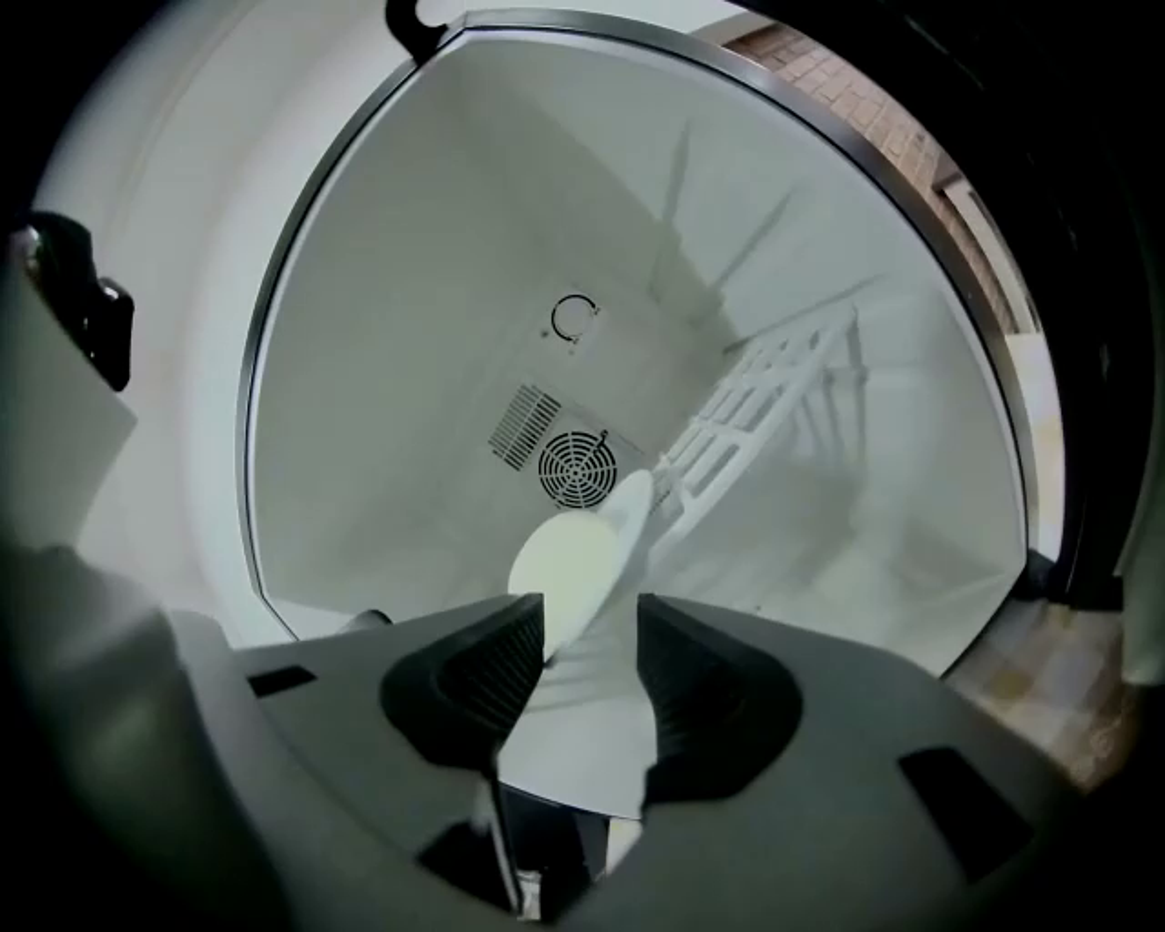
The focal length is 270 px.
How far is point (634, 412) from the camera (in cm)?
26.2
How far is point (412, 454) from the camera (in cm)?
25.4
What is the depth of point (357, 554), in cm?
21.3
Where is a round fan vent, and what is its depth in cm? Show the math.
Pixel: (576, 468)
Endpoints: (542, 481), (615, 458)
Span in pixels = sqrt((615 - 542)^2 + (481 - 458)^2) = 77 px
True span: about 8.1 cm
Depth = focal length * true span / span in pixels = 270 * 8.1 / 77 = 28.4 cm
